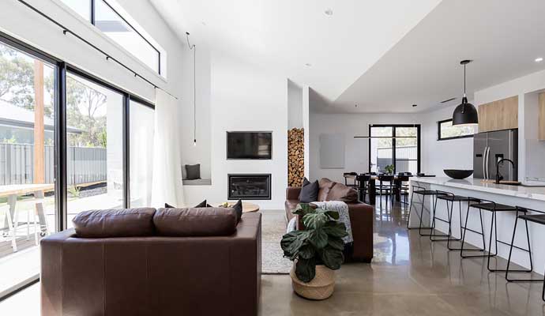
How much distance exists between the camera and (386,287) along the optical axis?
101 inches

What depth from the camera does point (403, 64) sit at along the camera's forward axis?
3.81 metres

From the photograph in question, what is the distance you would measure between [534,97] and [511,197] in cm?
242

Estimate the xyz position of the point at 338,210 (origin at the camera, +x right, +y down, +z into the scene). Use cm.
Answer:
(75, 60, 307)

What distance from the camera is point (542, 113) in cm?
438

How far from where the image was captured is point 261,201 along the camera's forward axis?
20.7 feet

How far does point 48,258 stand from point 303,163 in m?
5.13

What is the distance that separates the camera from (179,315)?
1883 mm

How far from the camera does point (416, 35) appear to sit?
113 inches

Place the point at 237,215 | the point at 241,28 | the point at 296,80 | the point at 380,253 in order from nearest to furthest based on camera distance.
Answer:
the point at 237,215, the point at 380,253, the point at 241,28, the point at 296,80

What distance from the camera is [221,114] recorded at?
632cm

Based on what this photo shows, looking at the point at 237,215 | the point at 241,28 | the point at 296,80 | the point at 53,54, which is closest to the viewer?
the point at 237,215

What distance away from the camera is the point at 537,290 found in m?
2.51

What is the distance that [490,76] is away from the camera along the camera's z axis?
4.37m

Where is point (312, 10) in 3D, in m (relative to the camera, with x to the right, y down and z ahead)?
(0.50, -1.84, 3.38)

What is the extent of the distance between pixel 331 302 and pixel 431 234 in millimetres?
2868

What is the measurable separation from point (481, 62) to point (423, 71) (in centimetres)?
70

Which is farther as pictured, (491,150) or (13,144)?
(491,150)

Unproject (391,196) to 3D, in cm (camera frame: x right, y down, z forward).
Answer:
(329, 106, 748)

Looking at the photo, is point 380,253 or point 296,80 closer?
point 380,253

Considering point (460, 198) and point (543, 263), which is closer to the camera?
point (543, 263)

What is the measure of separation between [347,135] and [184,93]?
5.20 m

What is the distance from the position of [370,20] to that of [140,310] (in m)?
3.58
